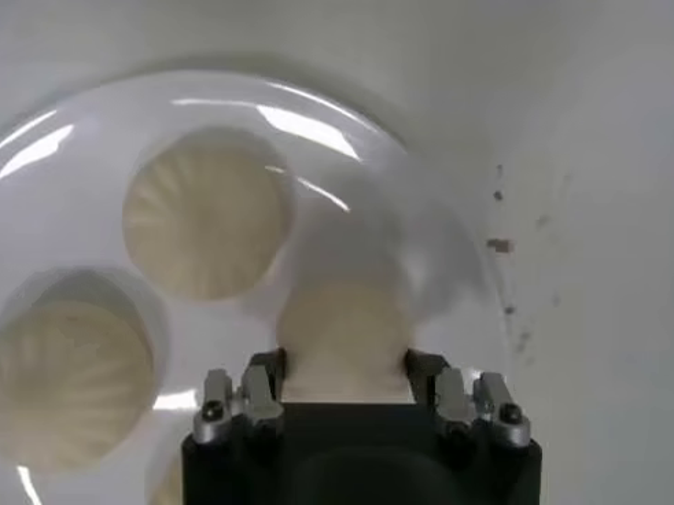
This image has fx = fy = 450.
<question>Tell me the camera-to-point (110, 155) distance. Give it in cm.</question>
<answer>Looks like 24.7cm.</answer>
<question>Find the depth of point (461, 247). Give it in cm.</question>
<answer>It's about 27.4cm away.</answer>
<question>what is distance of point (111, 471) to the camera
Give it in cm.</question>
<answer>Roughly 24.7cm from the viewpoint.</answer>
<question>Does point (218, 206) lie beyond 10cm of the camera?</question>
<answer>Yep.</answer>
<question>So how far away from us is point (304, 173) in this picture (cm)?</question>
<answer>Close to 26.3cm.</answer>
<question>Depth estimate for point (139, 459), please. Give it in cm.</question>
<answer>25.1cm or so.</answer>
